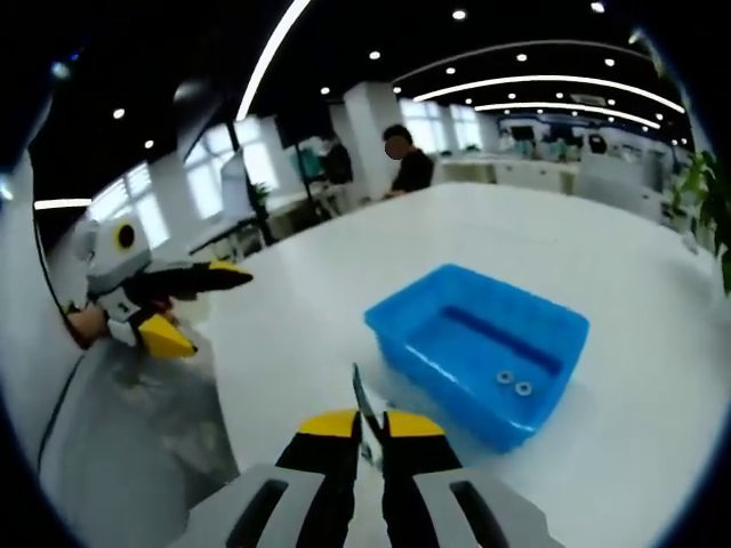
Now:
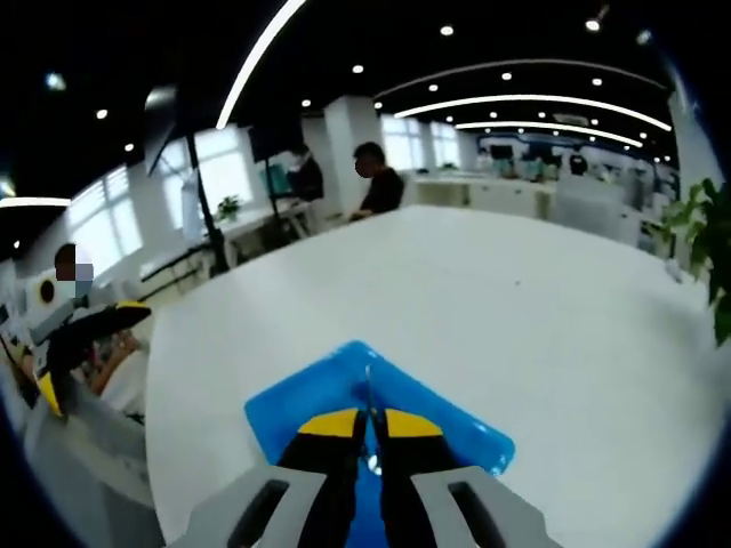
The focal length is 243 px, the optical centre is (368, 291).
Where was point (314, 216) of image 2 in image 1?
[346, 198]
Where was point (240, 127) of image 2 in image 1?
[261, 117]
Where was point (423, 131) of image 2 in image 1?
[443, 114]
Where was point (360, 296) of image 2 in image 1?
[423, 250]
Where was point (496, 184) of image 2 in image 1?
[520, 164]
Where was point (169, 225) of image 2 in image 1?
[196, 215]
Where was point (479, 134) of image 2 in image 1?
[498, 115]
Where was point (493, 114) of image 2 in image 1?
[512, 95]
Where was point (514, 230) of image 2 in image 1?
[544, 201]
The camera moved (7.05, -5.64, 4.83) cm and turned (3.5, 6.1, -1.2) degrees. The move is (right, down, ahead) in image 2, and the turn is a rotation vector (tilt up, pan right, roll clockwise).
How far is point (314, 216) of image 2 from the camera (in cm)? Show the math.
Match in image 1: (346, 198)
Lens distortion: small
Corrected for the turn = (346, 198) rotated by (-3.5, -6.1, 1.2) degrees = (322, 213)
Parallax in x = 322 - 314 = 8 px, too small to triangulate
Depth ≈ 233.6 cm
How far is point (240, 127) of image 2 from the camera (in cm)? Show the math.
Match in image 1: (261, 117)
Lens distortion: too large to triangulate
Depth ≈ 296.3 cm
